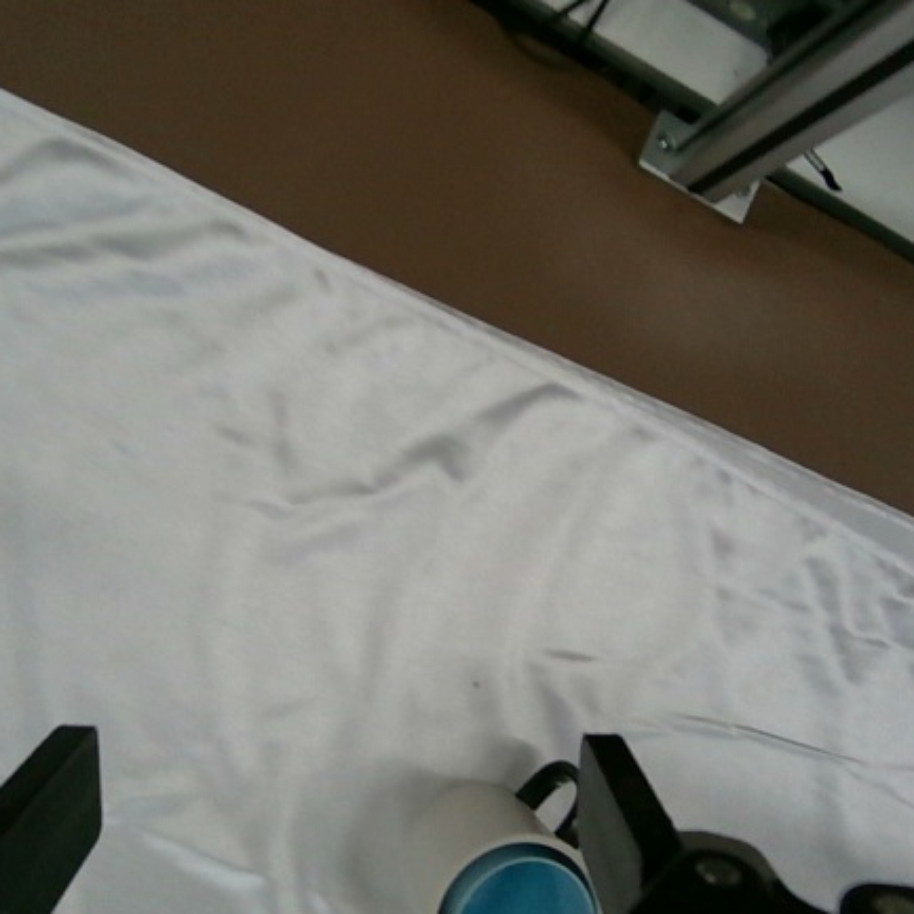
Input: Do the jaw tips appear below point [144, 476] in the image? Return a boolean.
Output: True.
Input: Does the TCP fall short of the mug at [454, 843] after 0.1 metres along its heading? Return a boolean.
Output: true
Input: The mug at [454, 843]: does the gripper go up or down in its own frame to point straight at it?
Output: In the gripper frame, the vertical direction toward the mug at [454, 843] is down.
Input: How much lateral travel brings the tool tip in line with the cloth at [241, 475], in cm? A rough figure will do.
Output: It's 8 centimetres to the left.
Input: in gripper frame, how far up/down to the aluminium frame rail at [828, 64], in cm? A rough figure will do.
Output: The gripper's vertical error to the aluminium frame rail at [828, 64], expressed in its own frame, is 22 centimetres up.
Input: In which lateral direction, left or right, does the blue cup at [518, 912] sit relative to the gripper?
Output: Right, I think.
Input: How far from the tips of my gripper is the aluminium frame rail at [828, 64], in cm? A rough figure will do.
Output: The fingertips are 38 centimetres from the aluminium frame rail at [828, 64].
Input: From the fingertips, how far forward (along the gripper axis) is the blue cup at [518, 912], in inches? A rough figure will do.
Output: About 9 inches along the axis.
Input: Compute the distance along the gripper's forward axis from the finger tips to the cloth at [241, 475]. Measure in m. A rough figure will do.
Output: 0.31 metres ahead.
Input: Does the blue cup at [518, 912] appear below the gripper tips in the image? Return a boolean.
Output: True.
